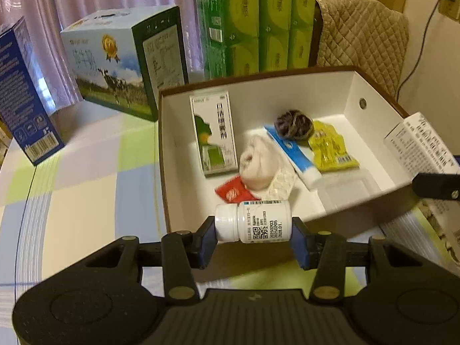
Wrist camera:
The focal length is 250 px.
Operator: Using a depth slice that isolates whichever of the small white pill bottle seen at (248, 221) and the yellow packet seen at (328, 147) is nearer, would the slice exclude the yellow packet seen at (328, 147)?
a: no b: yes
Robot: b
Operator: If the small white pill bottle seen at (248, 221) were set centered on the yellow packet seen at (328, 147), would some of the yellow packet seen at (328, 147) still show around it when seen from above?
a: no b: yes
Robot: b
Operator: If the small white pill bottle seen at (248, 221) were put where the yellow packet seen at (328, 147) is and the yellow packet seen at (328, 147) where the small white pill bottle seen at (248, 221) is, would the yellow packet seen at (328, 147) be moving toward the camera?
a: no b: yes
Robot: b
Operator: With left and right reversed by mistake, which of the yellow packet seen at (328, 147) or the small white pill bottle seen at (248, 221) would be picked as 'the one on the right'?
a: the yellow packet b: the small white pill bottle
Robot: b
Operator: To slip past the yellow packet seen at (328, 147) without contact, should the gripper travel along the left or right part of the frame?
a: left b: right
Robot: a
